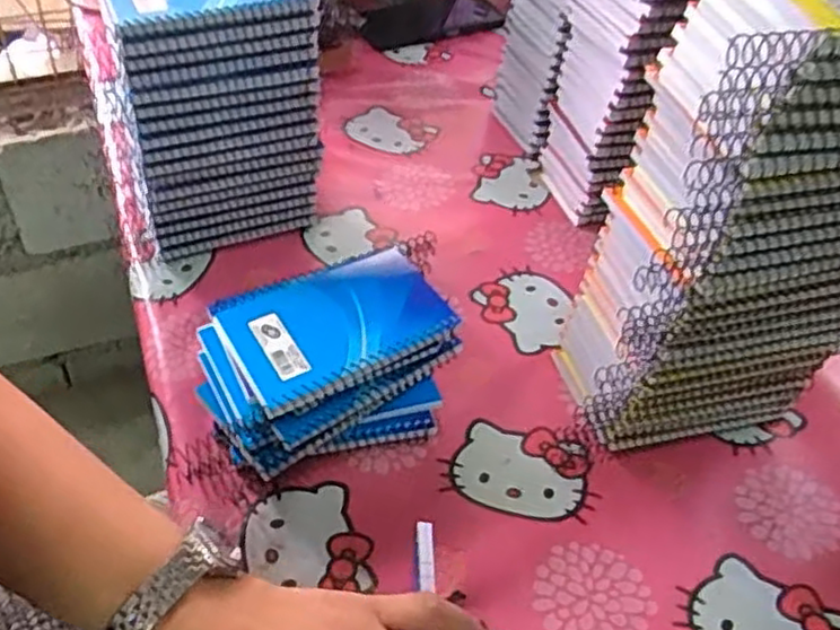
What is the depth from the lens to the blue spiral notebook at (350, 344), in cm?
47.9
